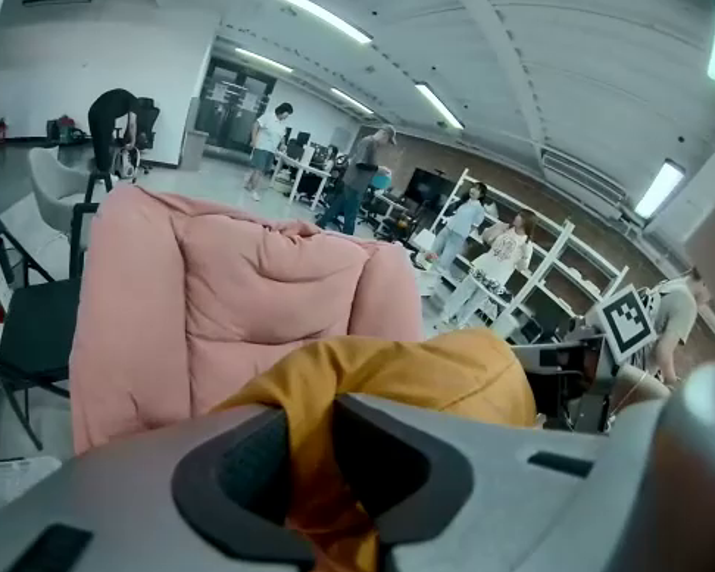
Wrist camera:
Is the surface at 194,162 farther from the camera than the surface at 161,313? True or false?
True

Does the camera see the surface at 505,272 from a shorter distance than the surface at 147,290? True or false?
False

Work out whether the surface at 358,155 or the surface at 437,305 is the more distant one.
The surface at 437,305

